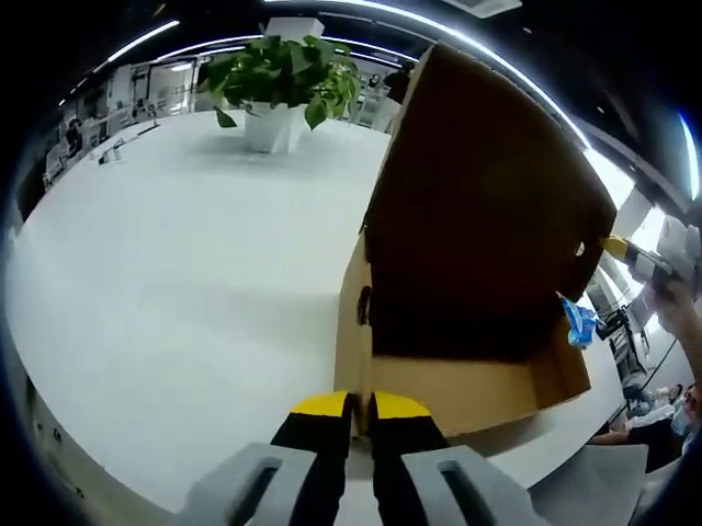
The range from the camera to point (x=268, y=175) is 36.9 centimeters.
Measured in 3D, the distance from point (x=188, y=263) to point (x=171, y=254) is 3.4 centimeters.
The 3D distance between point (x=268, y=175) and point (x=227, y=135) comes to 32.3 centimeters.
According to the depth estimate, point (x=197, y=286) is 20.1 centimeters from the camera.
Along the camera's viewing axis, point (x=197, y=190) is 29.4 centimeters out.
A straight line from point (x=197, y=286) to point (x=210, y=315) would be 4.0 centimeters long.
